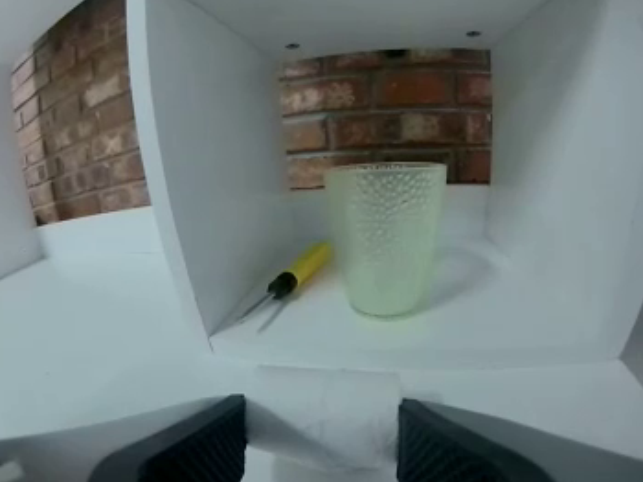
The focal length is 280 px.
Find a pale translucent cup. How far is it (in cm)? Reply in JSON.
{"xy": [386, 206], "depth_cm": 15.5}
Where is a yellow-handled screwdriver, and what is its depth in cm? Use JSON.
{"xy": [316, 254], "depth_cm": 27.9}
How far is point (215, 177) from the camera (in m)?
0.189
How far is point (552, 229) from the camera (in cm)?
18.8
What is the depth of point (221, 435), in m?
0.076
